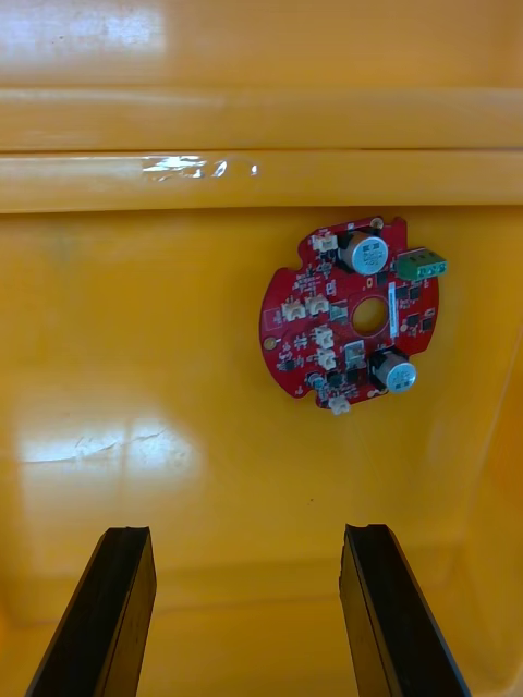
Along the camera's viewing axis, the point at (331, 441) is 9 inches out.
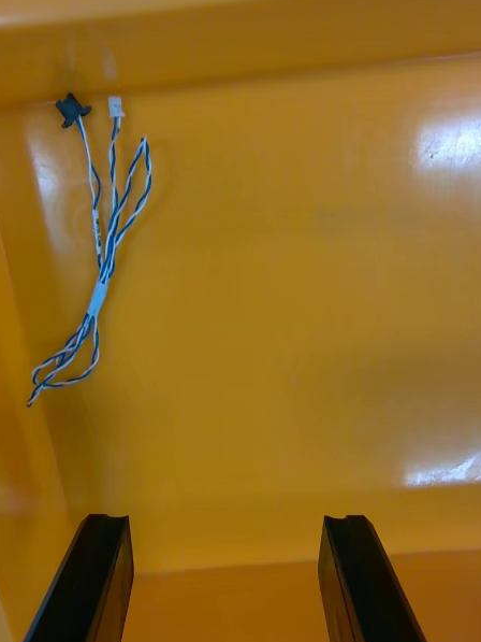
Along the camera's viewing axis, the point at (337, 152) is 8 inches out.
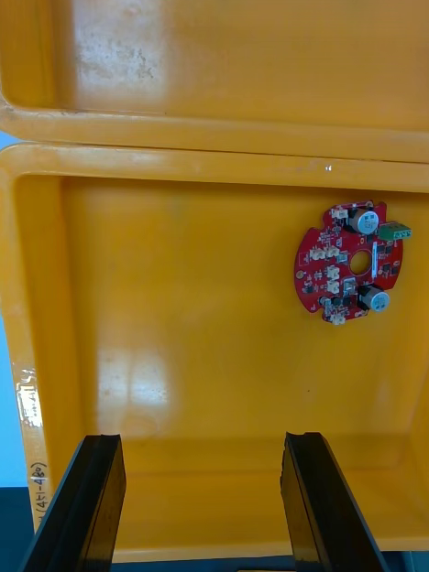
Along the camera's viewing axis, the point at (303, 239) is 10 inches out.
